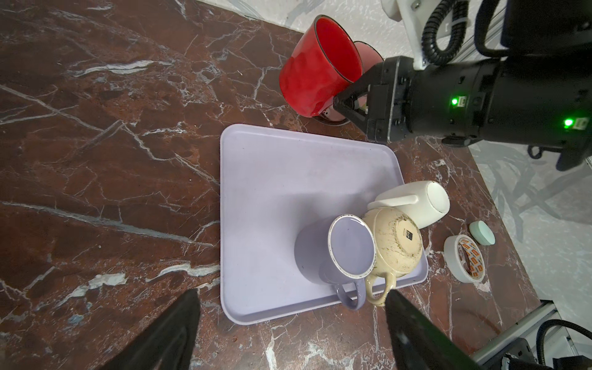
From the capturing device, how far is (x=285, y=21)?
0.519 metres

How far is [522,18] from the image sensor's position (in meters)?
0.116

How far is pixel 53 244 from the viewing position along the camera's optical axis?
0.717 feet

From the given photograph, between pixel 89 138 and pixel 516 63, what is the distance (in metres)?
0.427

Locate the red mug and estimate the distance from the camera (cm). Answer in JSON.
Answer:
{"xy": [315, 67], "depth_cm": 24.3}

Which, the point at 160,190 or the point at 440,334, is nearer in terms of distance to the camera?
the point at 440,334

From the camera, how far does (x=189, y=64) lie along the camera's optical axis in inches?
14.07

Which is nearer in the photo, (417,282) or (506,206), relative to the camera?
(417,282)

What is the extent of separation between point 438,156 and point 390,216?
15.38 inches

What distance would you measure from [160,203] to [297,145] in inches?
9.18

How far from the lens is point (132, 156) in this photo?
0.275 metres

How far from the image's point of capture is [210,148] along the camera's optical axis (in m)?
0.321

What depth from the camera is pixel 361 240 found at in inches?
10.63

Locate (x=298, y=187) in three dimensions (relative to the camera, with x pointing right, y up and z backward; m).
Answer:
(0.007, -0.005, -0.359)

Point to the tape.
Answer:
[464, 256]

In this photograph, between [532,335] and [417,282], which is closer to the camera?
[417,282]

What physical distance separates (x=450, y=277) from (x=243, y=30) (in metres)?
0.653

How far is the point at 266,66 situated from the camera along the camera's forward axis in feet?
1.404

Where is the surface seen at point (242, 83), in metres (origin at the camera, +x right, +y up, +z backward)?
(-0.098, 0.176, -0.389)

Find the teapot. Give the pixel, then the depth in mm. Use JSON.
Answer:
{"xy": [397, 244], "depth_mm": 287}
